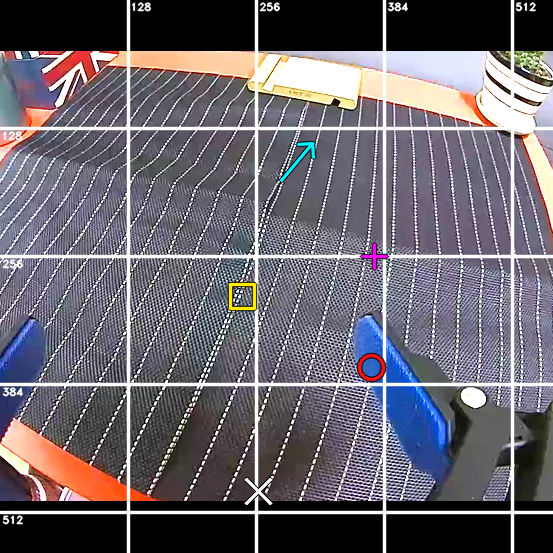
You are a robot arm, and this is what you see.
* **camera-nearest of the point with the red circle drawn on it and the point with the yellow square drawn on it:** The point with the red circle drawn on it.
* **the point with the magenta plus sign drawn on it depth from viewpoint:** 11 in.
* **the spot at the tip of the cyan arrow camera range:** 14 in.
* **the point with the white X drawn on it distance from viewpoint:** 8 in.
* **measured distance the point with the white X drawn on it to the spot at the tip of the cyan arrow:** 12 in.
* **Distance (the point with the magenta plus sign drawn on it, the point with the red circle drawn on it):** 7 in.
